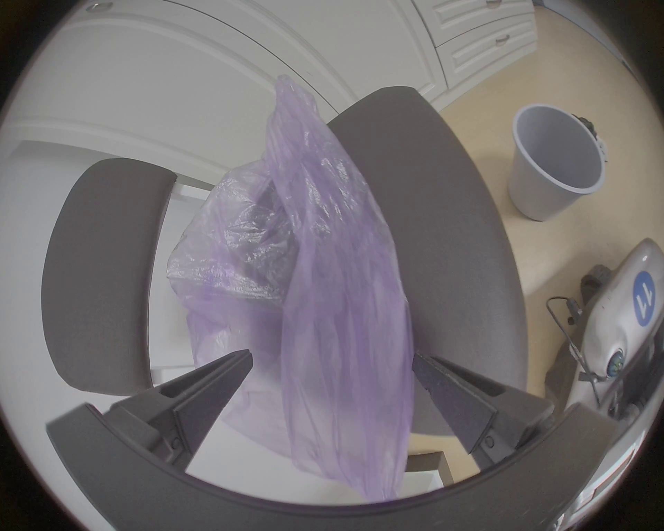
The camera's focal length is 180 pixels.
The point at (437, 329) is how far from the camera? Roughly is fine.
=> 11 cm or so.
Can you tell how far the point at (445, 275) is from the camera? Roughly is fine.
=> 12 cm, roughly.
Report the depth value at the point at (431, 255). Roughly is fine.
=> Around 12 cm.
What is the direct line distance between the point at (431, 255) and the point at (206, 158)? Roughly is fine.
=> 58 cm
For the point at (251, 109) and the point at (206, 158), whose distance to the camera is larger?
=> The point at (206, 158) is deeper.
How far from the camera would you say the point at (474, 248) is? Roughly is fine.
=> The depth is 11 cm.
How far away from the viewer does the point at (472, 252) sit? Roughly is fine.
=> About 11 cm.
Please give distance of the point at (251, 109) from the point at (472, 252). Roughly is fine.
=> I'd say 54 cm.
